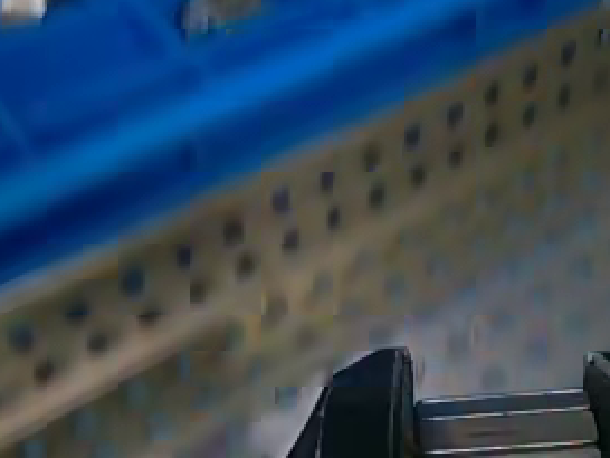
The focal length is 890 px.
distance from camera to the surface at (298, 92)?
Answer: Around 9.3 inches.
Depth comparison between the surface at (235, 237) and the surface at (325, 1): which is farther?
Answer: The surface at (325, 1).
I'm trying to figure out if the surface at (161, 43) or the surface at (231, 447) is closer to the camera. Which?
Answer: The surface at (231, 447).
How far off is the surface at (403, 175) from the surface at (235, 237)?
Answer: Around 2.0 inches.
